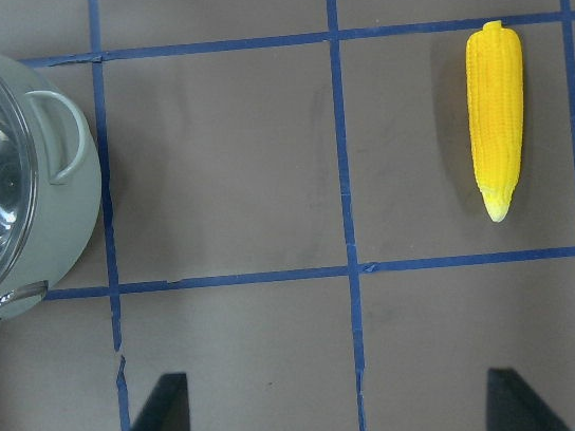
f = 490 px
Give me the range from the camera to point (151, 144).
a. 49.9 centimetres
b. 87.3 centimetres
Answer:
a
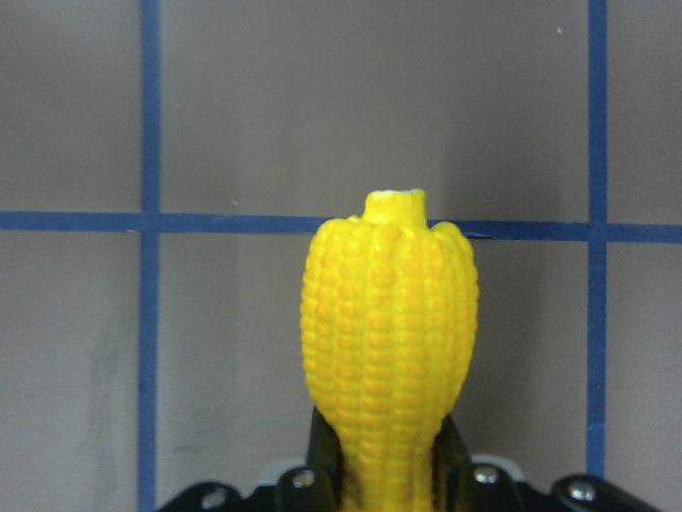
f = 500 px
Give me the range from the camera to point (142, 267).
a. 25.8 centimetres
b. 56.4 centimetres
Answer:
a
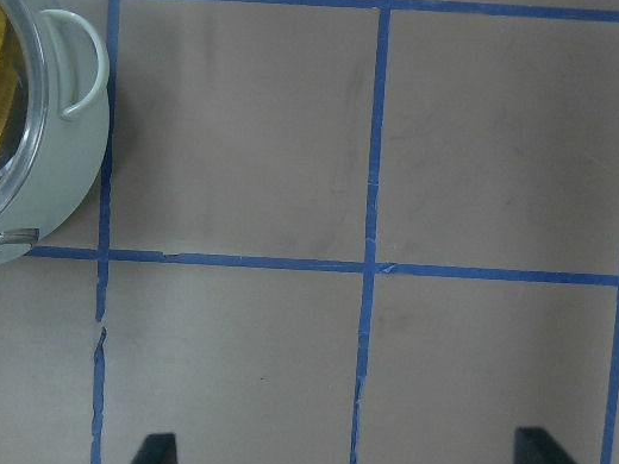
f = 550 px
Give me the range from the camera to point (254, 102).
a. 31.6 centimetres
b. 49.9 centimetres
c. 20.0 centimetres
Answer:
b
